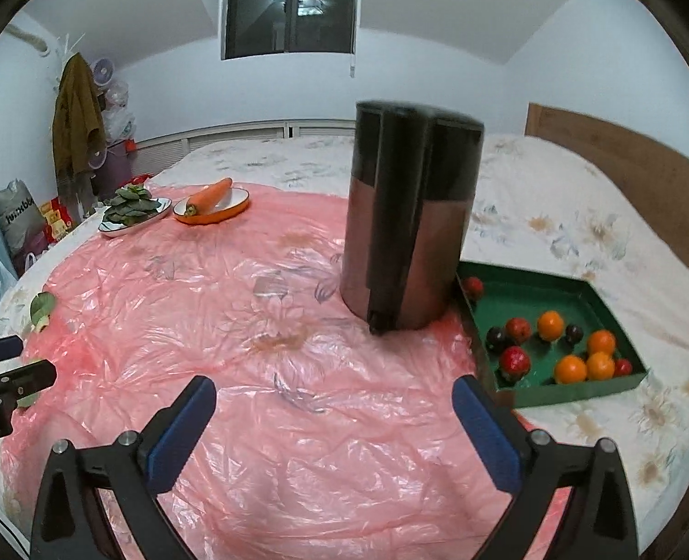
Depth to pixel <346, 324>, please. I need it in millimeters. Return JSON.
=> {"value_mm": 309}
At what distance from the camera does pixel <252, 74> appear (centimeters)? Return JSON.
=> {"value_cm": 150.2}
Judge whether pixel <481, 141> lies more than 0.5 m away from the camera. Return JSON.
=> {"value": false}
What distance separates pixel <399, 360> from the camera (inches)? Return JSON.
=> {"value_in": 10.5}
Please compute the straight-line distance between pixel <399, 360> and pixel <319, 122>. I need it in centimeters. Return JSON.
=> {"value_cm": 194.0}
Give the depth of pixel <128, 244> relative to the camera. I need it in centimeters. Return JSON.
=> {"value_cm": 40.4}
